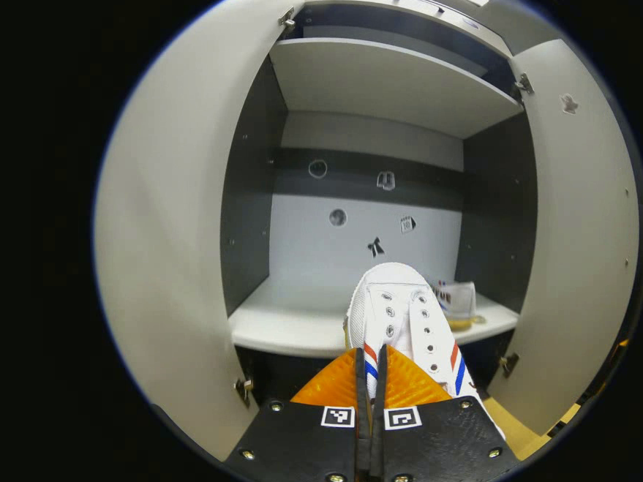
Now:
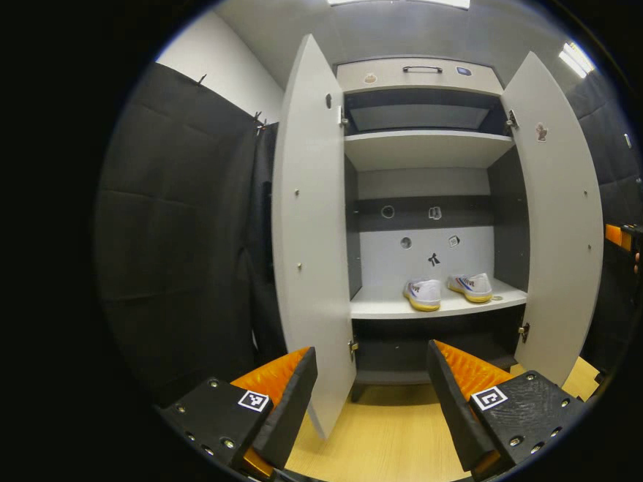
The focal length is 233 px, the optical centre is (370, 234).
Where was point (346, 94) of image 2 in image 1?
[307, 4]
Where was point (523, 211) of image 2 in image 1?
[522, 195]
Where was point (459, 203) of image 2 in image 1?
[420, 174]
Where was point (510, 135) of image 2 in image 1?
[518, 100]
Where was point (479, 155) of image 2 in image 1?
[465, 116]
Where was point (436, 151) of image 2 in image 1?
[411, 89]
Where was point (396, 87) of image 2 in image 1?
[379, 5]
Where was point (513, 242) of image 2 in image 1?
[492, 239]
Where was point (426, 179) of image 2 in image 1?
[382, 133]
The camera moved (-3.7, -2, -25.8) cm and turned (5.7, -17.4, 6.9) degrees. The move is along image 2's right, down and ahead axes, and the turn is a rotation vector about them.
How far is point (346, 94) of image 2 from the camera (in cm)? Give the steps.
In image 1: (307, 4)
Lens distortion: too large to triangulate
Depth by eye ≈ 55.6 cm
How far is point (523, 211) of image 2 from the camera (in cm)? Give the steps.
In image 1: (522, 195)
Lens distortion: too large to triangulate
Depth by eye ≈ 53.9 cm
